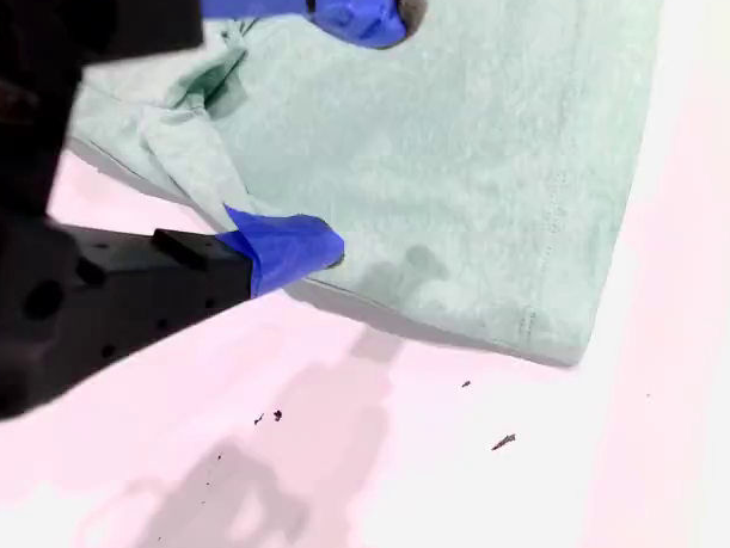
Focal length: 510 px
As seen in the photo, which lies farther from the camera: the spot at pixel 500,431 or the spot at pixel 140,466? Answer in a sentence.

I think the spot at pixel 140,466.

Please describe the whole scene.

A pale green piece of cloth, which looks like a garment with a stitched hem, lies on a white and pinkish surface, mostly flat but bunched on the left. A black gripper with blue-covered fingertips reaches in from the left and casts a shadow. A few small dark specks are scattered on the surface near the bottom.

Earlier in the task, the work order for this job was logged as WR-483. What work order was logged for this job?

The work order logged was WR-483.

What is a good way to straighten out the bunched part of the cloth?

Pinch the loose edge gently and pull it outward slowly so the folds open without dragging the rest of the cloth.

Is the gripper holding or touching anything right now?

It doesn't appear to be gripping anything, and it's hard to tell whether its fingertips are touching what's below them.

